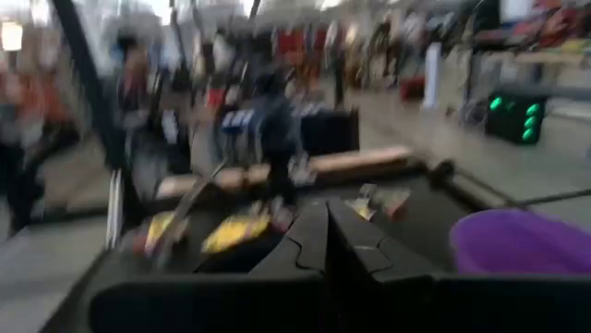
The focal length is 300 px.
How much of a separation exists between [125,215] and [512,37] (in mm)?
4095

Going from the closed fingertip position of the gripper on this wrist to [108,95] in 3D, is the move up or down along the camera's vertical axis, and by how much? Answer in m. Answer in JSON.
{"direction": "up", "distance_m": 0.162}

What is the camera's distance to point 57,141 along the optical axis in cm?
85.5

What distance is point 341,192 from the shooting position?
2.298 feet

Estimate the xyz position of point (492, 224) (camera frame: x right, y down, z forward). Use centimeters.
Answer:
(24.9, 7.5, 37.4)

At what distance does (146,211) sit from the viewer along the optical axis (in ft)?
2.31

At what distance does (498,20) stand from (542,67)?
27.91 inches

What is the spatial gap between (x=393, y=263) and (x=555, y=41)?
4.01m

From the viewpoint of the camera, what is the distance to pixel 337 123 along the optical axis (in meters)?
2.74

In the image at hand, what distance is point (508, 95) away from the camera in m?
3.06

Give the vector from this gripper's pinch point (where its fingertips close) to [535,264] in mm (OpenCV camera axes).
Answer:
(285, 103, 255)

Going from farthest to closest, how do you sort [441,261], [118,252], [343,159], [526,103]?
[526,103] > [343,159] > [118,252] > [441,261]

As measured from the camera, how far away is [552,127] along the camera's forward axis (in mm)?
3173

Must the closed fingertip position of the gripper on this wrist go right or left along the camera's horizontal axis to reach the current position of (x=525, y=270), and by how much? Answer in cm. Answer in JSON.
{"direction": "right", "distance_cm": 27.7}

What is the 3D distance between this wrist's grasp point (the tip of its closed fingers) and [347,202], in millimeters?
559

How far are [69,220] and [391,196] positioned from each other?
75.2 cm

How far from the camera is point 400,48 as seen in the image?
423.9 cm

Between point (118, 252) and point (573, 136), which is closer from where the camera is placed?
point (118, 252)

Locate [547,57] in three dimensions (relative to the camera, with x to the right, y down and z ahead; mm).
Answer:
(2379, -1005, 2796)

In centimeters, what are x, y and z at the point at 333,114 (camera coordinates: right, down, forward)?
(35.6, -45.6, 271.4)

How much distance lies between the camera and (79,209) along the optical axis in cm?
71.7

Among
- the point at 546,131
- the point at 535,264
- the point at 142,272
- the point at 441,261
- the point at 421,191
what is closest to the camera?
the point at 535,264

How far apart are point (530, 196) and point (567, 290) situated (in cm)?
269.6

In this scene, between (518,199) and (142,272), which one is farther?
(518,199)

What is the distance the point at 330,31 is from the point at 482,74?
198.6 cm

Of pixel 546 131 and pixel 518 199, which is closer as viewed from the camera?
pixel 518 199

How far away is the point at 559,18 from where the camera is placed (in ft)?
9.69
